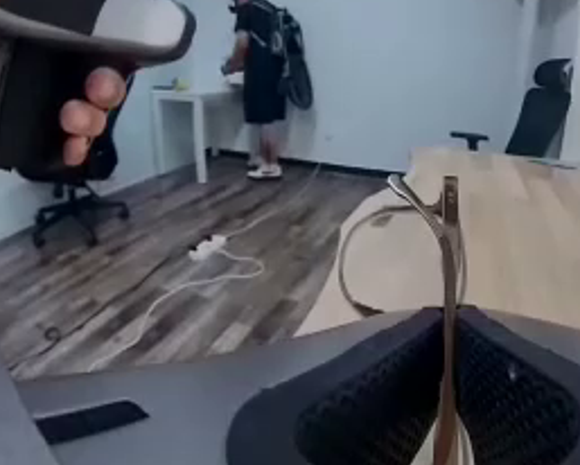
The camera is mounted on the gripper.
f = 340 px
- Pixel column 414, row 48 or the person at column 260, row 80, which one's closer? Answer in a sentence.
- Pretty sure it's pixel column 414, row 48.
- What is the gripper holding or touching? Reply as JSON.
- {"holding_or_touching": "glasses"}
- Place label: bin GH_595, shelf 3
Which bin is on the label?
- GH_595
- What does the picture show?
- A wrist or gripper camera view of a room with eyeglasses up close, a light wooden table, office chairs, and a person standing at a white table in the back.
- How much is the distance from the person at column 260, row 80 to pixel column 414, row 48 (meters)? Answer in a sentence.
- I'd say 1.33 m.
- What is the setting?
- It is an office-like room with pale walls and a wood-look floor.
